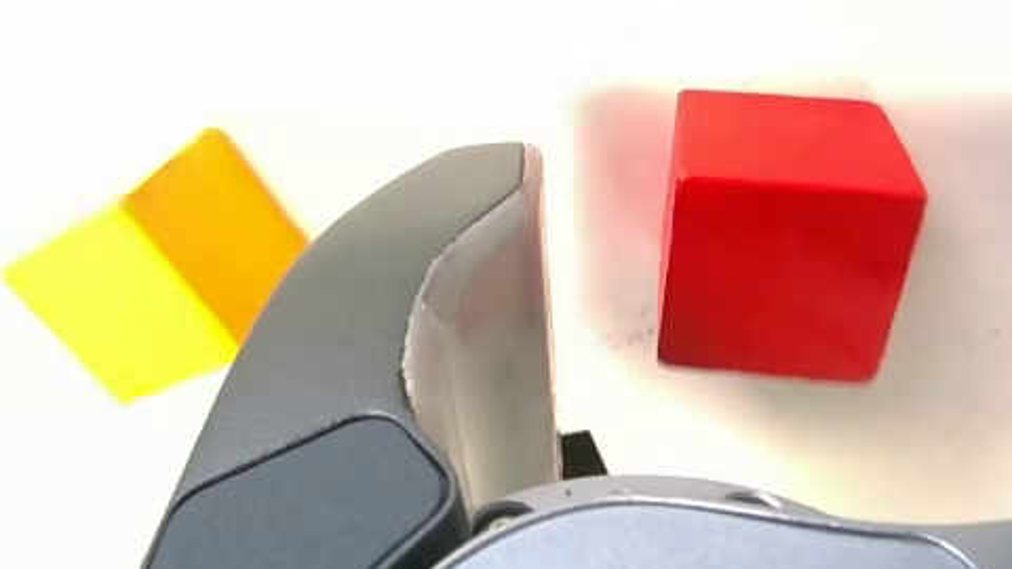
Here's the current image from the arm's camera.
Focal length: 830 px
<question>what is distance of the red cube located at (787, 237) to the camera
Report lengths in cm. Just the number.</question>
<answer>13.8</answer>
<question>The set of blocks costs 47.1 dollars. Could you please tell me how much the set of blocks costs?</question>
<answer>The set of blocks costs 47.1 dollars.</answer>
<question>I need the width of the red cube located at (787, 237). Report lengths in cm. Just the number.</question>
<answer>4.1</answer>
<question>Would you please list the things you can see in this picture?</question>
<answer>I can see a red block, a yellow block and part of a grey gripper on a white surface.</answer>
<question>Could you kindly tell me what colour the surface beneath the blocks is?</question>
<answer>The surface is white.</answer>
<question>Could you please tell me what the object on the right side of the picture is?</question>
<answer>It is a red cube.</answer>
